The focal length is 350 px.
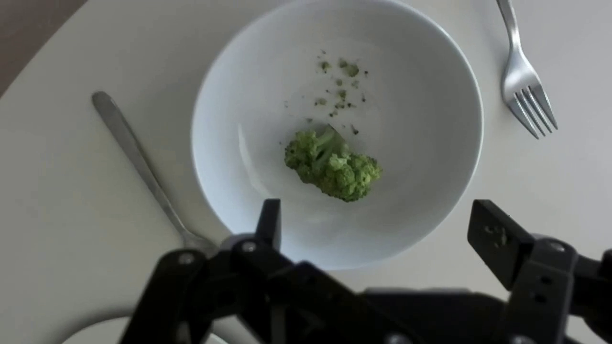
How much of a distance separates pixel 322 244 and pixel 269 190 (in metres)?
0.06

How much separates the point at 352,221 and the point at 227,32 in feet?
0.56

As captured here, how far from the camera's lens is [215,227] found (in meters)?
0.30

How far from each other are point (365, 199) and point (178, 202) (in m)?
0.15

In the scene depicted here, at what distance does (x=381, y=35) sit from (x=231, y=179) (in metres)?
0.14

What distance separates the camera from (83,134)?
0.26 metres

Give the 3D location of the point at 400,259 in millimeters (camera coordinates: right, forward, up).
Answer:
(85, 325, -80)

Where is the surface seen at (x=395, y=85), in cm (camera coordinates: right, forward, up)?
(6.0, 24.2, 6.0)

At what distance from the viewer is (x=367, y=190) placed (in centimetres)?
25.5

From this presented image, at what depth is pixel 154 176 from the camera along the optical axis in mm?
271

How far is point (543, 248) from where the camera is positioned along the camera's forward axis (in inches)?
4.49

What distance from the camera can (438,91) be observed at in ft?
0.74

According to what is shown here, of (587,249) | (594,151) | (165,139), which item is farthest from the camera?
(587,249)

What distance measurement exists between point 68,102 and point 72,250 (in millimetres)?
128

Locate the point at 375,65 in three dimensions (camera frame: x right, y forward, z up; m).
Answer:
(0.045, 0.236, 0.072)

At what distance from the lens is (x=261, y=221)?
13.3 centimetres

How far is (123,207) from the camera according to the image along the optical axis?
0.927 feet

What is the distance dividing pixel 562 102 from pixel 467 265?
0.16 m

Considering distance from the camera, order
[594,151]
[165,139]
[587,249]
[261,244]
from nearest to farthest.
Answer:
1. [261,244]
2. [165,139]
3. [594,151]
4. [587,249]

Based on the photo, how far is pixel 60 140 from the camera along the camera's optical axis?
0.26 meters

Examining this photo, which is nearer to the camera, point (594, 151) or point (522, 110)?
point (522, 110)

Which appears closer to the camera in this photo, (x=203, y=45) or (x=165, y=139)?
(x=203, y=45)
